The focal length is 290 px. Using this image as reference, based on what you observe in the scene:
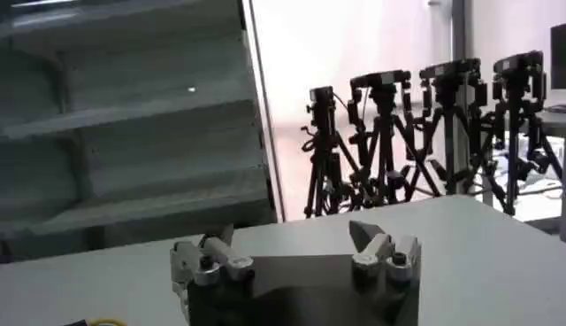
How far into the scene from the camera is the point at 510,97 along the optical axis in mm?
1239

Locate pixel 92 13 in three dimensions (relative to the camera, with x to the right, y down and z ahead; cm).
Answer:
(-67.2, -53.3, 99.1)

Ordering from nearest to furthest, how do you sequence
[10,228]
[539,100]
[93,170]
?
1. [10,228]
2. [539,100]
3. [93,170]

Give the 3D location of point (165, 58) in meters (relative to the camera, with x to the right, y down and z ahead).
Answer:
(-0.548, -0.499, 1.314)

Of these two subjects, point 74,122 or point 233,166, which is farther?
point 233,166

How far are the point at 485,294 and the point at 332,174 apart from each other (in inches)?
30.07

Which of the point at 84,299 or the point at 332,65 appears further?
the point at 332,65

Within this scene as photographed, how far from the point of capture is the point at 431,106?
1.393 m

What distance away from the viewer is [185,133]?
1347 millimetres

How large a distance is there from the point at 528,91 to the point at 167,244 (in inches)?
58.36

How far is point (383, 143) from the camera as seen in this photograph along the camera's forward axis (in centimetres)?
121.2

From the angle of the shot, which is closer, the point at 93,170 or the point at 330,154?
the point at 330,154

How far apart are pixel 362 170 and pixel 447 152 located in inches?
16.74

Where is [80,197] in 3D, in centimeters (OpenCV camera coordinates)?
(-95.4, 13.8, 132.5)

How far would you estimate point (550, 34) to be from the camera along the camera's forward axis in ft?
5.252

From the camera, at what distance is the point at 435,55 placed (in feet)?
5.351

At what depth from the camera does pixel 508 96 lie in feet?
4.090

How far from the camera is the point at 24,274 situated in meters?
0.535

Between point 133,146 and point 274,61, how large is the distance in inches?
32.55

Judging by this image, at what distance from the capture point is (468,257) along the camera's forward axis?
391mm

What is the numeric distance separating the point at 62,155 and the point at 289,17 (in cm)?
128.0

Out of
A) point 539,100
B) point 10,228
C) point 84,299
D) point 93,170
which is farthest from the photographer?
point 93,170

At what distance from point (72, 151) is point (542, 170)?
2014 millimetres
